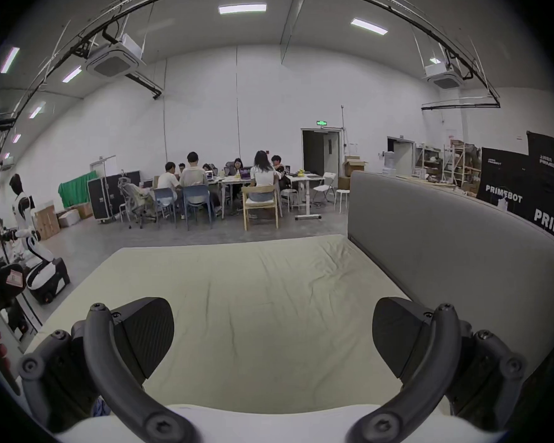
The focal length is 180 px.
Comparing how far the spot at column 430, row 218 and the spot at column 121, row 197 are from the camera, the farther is the spot at column 121, row 197.
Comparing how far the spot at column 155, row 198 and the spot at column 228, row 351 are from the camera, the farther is the spot at column 155, row 198.
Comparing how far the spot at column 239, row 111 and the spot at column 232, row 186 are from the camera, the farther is the spot at column 239, row 111.
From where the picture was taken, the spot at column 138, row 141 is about 4.72 metres away.
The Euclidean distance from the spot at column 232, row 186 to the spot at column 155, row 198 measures 1.76 metres.
